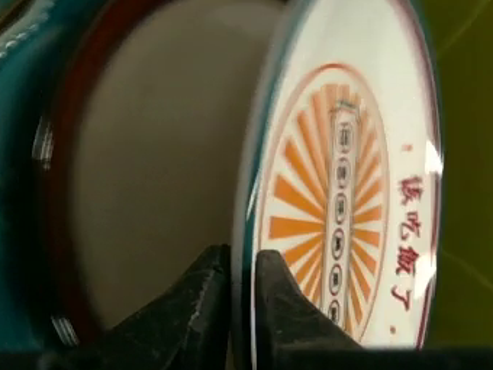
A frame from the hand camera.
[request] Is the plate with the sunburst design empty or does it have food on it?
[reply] Empty
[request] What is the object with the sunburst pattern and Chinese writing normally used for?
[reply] It is normally used for serving or eating food.
[request] remaining TCP advance to the spot near (x=347, y=177)? Tell me briefly.
[reply] 5.5 cm from the fingertips.
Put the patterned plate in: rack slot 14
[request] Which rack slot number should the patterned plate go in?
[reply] Slot 14
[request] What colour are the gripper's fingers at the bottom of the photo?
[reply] Black
[request] How far do I need to slide sideways to line up with the spot near (x=347, y=177)? Tell me briefly.
[reply] For the spot near (x=347, y=177): 3.5 cm to the right.
